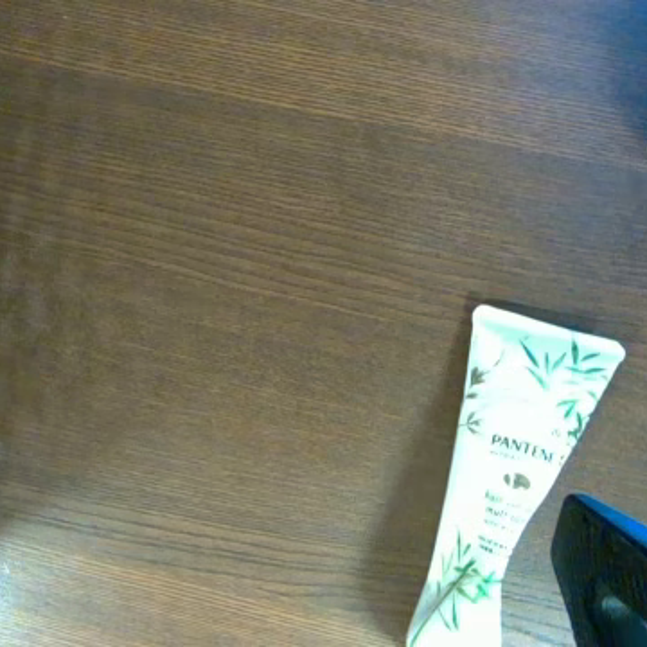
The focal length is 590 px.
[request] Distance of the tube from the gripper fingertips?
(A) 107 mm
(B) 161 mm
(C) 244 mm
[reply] C
